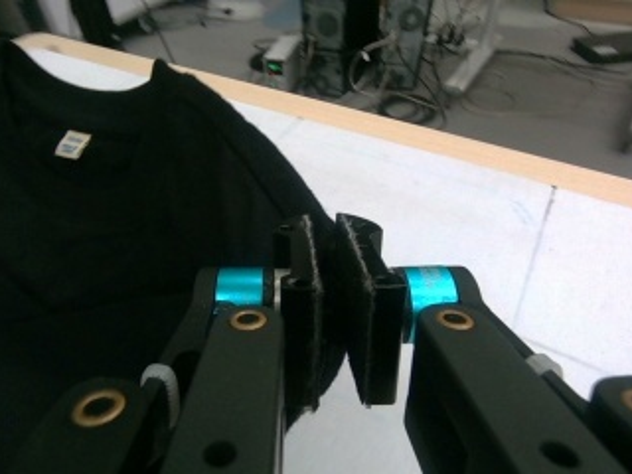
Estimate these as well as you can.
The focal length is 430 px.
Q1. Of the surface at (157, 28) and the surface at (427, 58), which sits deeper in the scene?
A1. The surface at (157, 28).

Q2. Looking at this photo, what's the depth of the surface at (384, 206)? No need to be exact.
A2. 29 cm.

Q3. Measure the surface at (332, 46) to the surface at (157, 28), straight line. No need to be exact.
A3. 125 cm.

